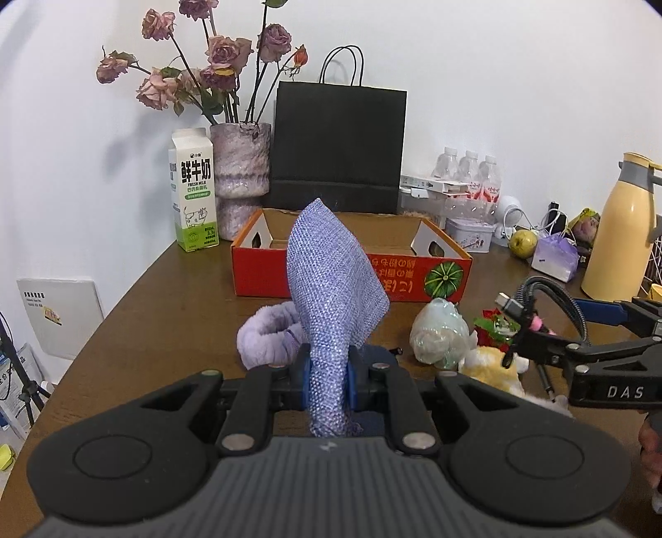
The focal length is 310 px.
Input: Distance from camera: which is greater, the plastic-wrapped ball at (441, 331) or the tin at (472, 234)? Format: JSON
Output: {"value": "tin"}
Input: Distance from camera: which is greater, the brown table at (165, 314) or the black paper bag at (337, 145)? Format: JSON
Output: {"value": "black paper bag"}
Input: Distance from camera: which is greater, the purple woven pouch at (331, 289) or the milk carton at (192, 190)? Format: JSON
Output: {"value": "milk carton"}
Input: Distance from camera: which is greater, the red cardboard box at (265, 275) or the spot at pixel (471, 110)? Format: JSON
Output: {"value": "spot at pixel (471, 110)"}
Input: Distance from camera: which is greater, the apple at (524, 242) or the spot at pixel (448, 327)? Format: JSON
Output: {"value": "apple at (524, 242)"}
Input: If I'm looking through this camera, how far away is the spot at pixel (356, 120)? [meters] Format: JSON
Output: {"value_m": 0.536}
